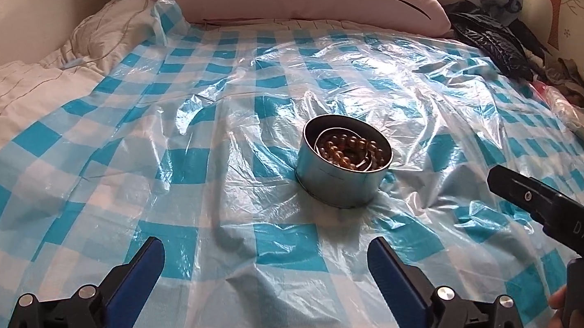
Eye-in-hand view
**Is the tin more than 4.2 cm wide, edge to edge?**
Yes.

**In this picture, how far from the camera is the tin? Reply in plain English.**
Estimated at 21.2 cm.

